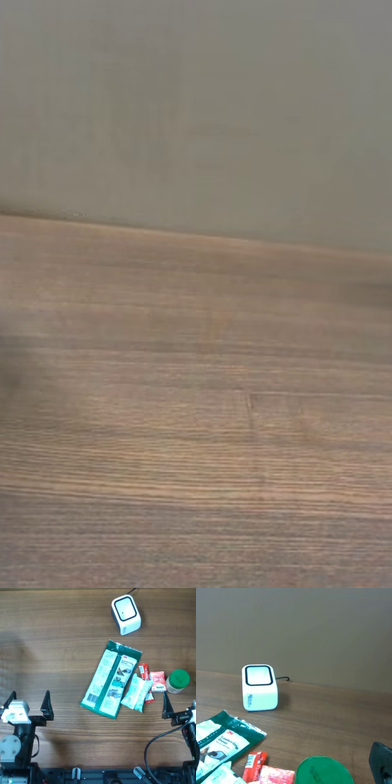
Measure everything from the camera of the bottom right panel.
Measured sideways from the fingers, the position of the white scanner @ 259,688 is 0.066 m to the left.
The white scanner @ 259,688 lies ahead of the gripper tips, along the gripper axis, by 0.330 m.
